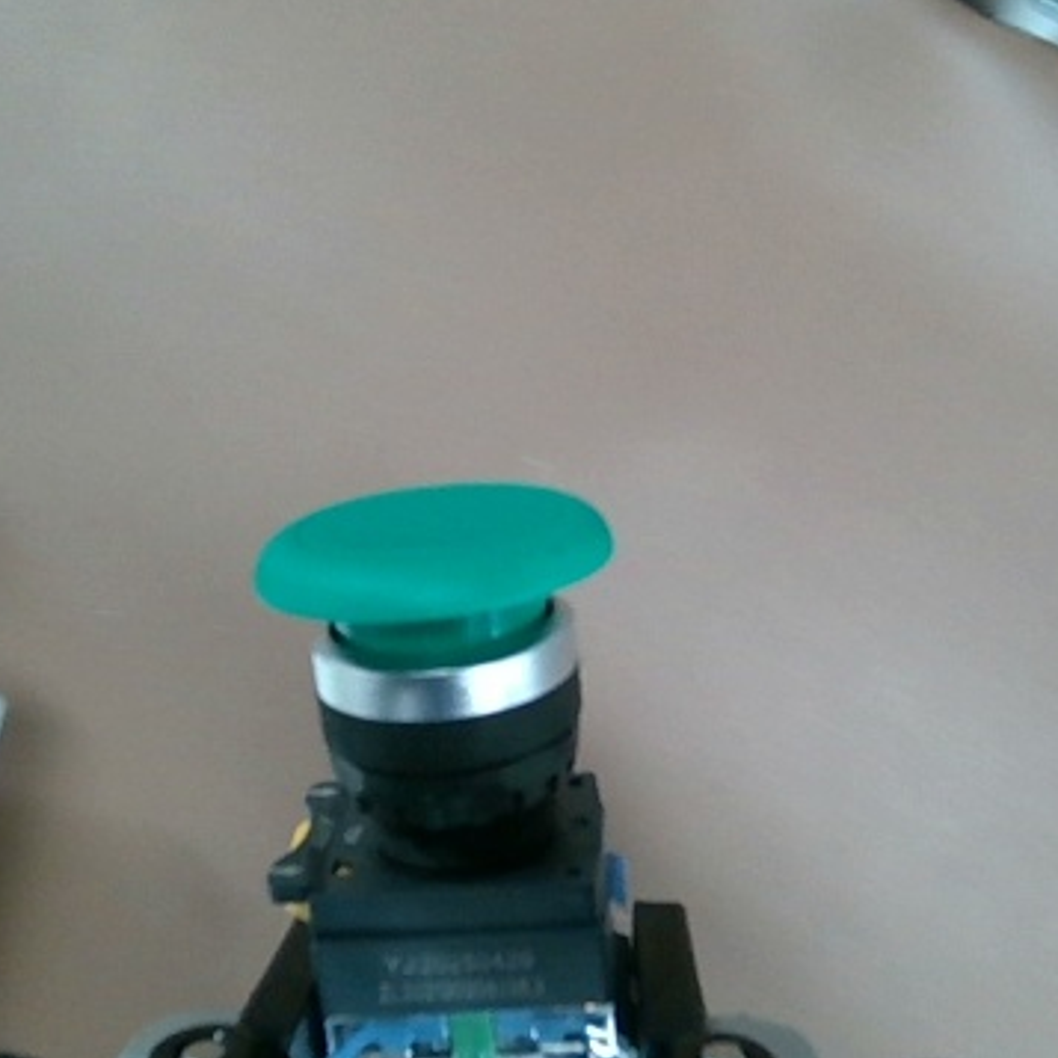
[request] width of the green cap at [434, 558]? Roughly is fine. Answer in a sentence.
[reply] Measured across, the green cap at [434, 558] comes to 0.04m.
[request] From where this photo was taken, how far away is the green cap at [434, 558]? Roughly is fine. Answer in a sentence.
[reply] Relative to the camera, the green cap at [434, 558] sits at a depth of 0.12m.
